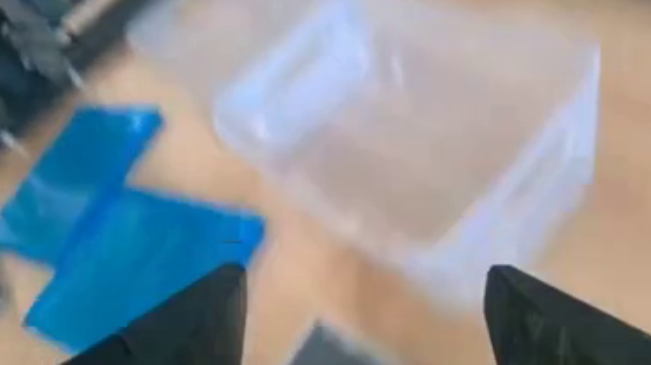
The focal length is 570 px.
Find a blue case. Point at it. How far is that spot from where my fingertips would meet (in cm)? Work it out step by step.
Where the fingertips would meet: pixel (375, 289), depth: about 10.9 cm
Blue case: pixel (80, 171), depth: about 53.4 cm
Ahead = object depth - fingertip depth = 53.4 - 10.9 = 42.5 cm
Right of the fingertips: about -23.8 cm
Down from the fingertips: about -3.9 cm
Straight-line distance = sqrt(ahead^2 + right^2 + down^2) = sqrt(42.5^2 + (-23.8)^2 + (-3.9)^2) = 48.9 cm
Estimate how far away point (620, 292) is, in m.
0.26
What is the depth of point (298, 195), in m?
0.40
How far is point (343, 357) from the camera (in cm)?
30.8
